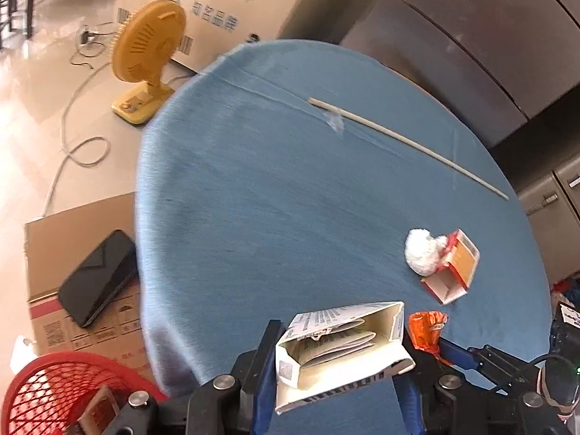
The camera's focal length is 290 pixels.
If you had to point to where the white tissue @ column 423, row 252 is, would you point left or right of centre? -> Right
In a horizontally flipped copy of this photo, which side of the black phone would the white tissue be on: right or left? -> Left
